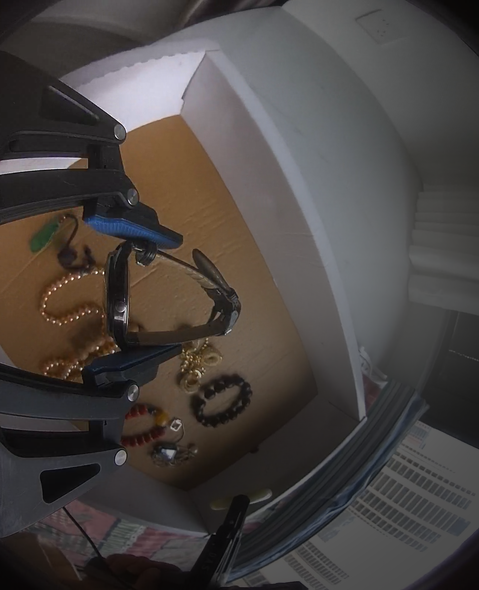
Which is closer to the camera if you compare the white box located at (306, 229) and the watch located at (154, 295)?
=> The white box.
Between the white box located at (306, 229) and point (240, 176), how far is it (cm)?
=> 7.9 cm.
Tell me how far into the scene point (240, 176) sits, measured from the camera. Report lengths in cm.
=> 18.6 cm.
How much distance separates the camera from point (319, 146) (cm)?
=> 27.8 cm.
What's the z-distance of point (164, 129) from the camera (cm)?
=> 17.9 cm.
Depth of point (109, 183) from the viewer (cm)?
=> 6.0 cm.
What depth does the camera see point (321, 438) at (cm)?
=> 27.5 cm.
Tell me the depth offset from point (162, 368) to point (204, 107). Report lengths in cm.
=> -7.4 cm.
